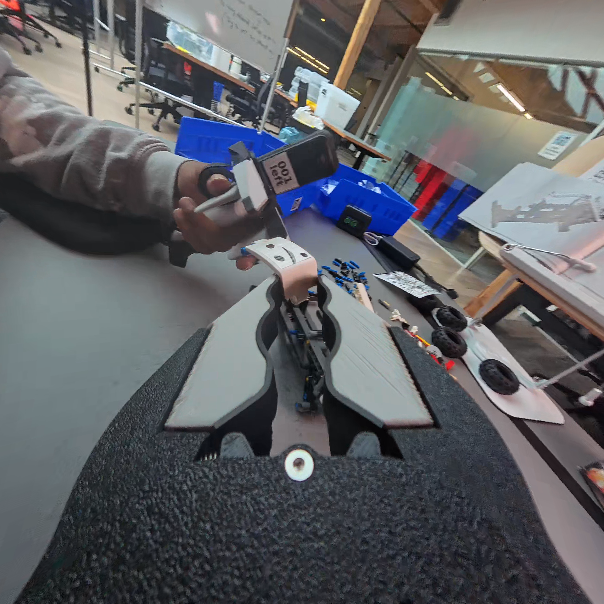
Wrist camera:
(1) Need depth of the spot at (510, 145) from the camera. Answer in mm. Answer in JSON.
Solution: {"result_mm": 3563}
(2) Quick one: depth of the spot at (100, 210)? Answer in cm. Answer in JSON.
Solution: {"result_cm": 29.5}
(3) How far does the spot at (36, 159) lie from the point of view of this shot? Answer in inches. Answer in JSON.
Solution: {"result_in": 9.7}
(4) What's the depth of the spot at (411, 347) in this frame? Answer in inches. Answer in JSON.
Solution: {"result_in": 3.4}
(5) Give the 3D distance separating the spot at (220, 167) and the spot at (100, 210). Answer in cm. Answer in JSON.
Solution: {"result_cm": 17.5}
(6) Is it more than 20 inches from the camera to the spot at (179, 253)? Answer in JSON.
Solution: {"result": false}
